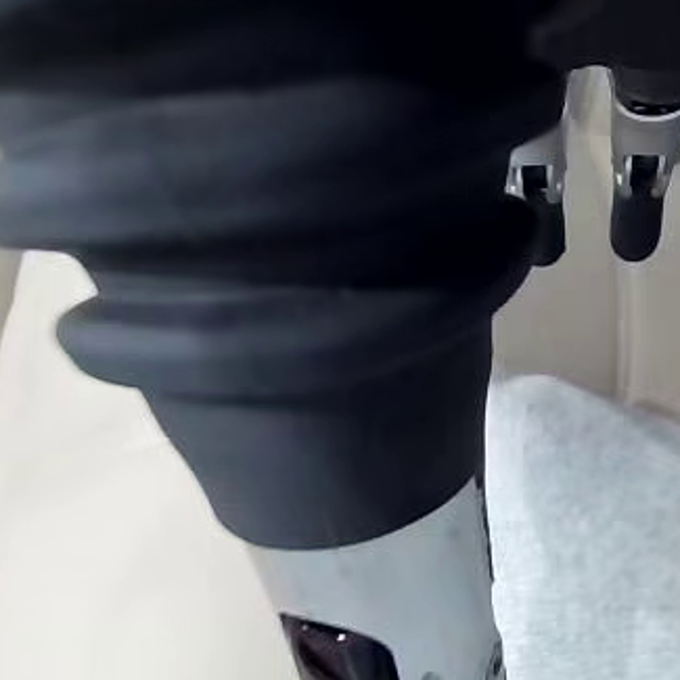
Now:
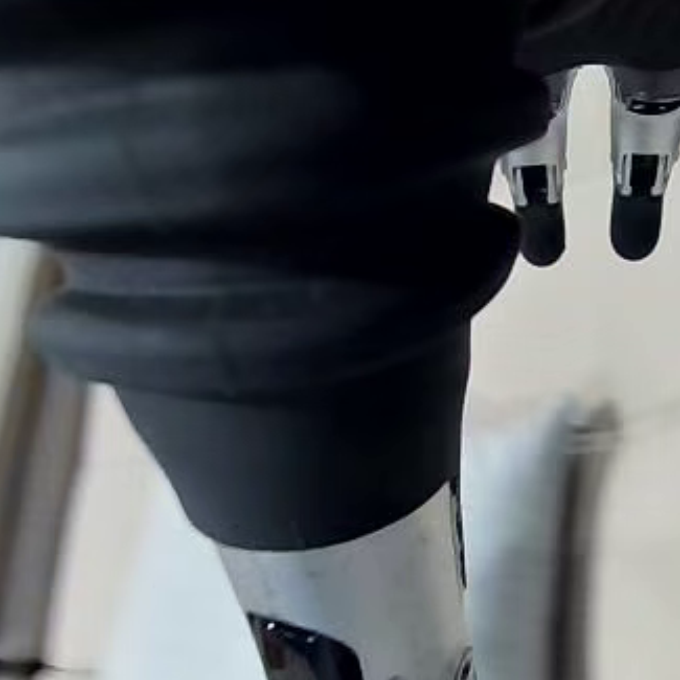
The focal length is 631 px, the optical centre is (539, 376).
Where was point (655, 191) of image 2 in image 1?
on the gripper
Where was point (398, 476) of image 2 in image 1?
on the gripper
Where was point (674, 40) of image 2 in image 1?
on the gripper
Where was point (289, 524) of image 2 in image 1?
on the gripper
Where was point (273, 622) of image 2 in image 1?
on the gripper
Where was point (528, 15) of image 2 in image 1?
on the gripper
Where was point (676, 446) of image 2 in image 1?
out of view
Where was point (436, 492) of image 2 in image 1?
on the gripper
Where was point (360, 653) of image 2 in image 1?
on the gripper
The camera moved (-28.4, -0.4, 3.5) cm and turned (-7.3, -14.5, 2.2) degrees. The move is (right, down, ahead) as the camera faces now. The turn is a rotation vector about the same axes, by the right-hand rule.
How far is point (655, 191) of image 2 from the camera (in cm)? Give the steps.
Same point in image 1: it moves with the camera, so can't triangulate
Depth by eye ≈ 17.4 cm
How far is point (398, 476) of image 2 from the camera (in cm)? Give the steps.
Same point in image 1: it moves with the camera, so can't triangulate
Depth by eye ≈ 6.7 cm
